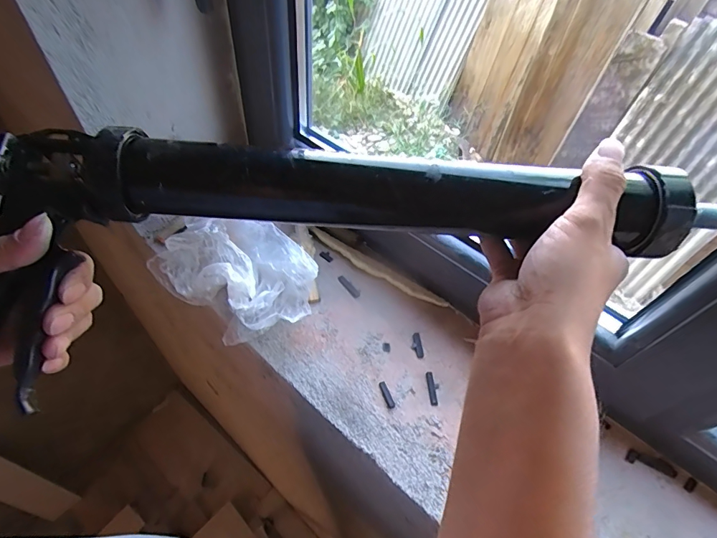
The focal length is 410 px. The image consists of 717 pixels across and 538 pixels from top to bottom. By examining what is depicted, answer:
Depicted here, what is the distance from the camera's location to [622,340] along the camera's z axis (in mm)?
440

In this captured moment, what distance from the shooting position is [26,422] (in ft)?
5.330

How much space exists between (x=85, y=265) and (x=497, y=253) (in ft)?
0.990

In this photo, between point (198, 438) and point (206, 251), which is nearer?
point (206, 251)

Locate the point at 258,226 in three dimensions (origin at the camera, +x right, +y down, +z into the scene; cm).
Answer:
(-13.9, -5.9, 55.6)

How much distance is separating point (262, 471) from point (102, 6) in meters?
2.211

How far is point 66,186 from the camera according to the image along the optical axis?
0.277 m

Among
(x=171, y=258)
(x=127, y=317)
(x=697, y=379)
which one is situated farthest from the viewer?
(x=127, y=317)

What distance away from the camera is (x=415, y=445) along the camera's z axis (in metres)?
0.476

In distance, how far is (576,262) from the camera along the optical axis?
24.5 cm

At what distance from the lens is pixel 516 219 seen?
0.982ft

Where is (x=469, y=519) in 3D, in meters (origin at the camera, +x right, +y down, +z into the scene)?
(0.064, 0.147, 0.247)

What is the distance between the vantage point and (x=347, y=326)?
55.9 centimetres

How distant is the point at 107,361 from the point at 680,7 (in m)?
3.021

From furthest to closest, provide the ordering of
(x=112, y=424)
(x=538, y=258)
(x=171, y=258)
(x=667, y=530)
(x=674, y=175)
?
(x=112, y=424)
(x=171, y=258)
(x=667, y=530)
(x=674, y=175)
(x=538, y=258)

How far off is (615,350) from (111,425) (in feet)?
7.928

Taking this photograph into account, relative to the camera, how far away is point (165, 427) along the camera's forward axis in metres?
2.289

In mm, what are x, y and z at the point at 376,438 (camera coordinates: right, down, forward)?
(19, 195, 475)

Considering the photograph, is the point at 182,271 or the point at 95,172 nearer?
the point at 95,172

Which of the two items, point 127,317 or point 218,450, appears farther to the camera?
point 218,450

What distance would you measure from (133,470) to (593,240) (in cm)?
273.4

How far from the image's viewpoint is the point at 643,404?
1.478 ft

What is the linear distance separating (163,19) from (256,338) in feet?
1.337
